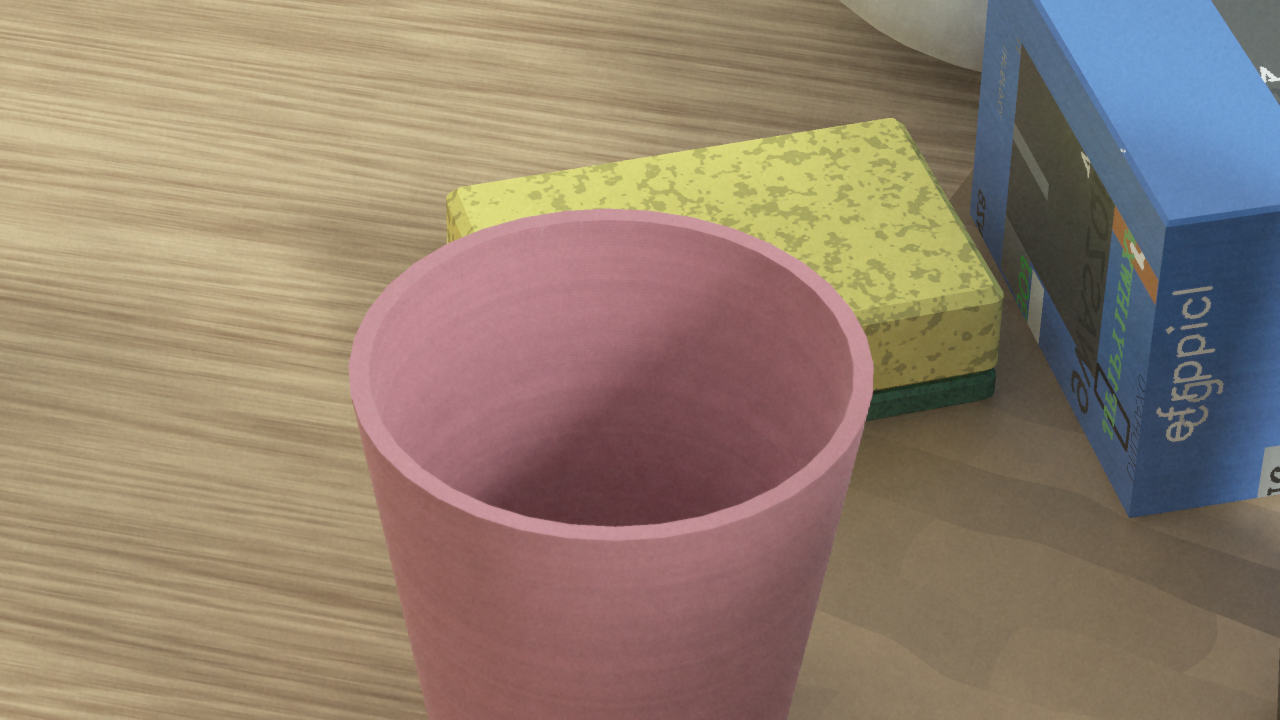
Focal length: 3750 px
**Find out if the point at (111, 507) is farther than 50 inches from the camera
(Y/N)**
N

**how about the cup seen at (612, 431), is it farther than 40 inches from the camera
(Y/N)**
N

**Report the depth value at the point at (364, 2). Roughly is fine.**
31 inches

**How far apart, point to point, are the point at (111, 507) and the cup seen at (612, 431)? Roughly is fine.**
4 inches

**distance from the point at (931, 277) to the point at (364, 2)? Roughly is fine.**
7 inches

**Please estimate how far the point at (671, 356) lies from the point at (383, 258). Roughly is fine.**
5 inches

